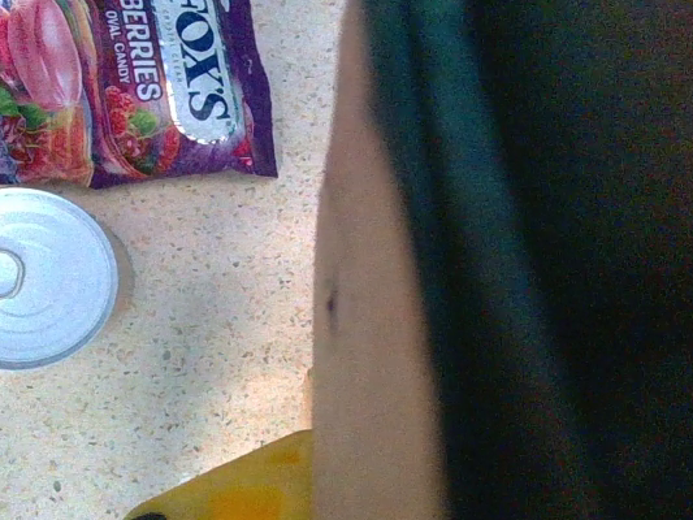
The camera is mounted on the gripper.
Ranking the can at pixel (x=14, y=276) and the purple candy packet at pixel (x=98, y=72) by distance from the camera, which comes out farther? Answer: The purple candy packet
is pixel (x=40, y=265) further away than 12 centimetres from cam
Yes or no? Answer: Yes
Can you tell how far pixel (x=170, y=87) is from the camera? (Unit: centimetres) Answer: 25.0 centimetres
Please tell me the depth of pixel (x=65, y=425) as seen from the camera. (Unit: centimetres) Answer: 25.6 centimetres
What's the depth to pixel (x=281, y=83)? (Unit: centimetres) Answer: 30.1 centimetres
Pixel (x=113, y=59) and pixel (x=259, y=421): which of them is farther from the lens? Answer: Pixel (x=259, y=421)
